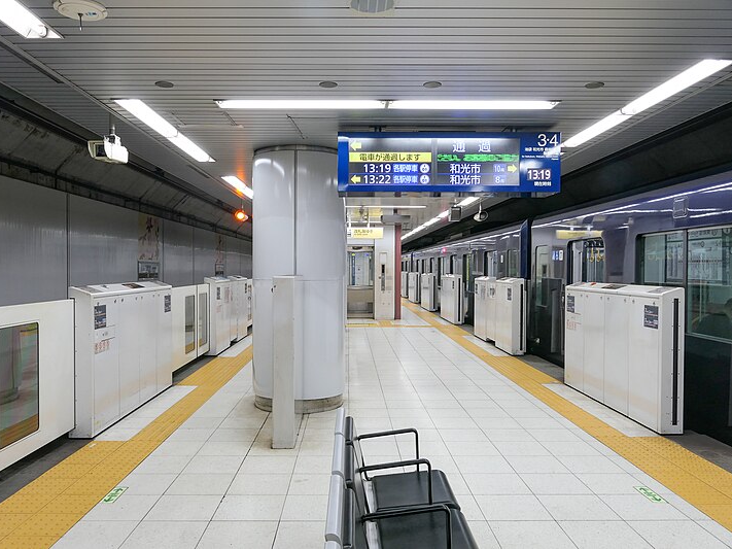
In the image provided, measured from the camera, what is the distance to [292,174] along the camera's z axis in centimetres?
579

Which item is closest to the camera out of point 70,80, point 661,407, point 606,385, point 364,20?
point 364,20

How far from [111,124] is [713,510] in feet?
19.8

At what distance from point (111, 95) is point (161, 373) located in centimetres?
375

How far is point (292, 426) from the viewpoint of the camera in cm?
461

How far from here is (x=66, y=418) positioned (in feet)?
15.0

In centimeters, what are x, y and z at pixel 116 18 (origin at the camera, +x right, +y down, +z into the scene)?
(-152, -156, 294)

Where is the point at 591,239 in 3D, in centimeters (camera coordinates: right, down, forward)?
(329, -51, 724)

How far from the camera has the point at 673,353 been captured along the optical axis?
16.5ft

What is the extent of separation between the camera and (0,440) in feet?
12.3

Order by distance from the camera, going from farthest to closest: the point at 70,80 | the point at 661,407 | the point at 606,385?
the point at 606,385
the point at 661,407
the point at 70,80

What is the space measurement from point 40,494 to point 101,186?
503cm

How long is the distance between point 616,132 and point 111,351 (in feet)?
19.8

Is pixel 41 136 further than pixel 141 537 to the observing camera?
Yes

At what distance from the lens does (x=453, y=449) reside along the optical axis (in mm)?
4596

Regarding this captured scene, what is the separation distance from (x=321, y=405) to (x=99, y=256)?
4.12 m

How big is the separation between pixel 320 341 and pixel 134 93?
10.5ft

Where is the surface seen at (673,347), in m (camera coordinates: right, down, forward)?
(3.11, 0.74, 5.04)

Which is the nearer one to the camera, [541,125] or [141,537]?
[141,537]

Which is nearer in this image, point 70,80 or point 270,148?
point 70,80

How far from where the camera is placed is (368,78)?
154 inches

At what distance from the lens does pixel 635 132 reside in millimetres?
5860

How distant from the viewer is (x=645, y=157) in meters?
7.31
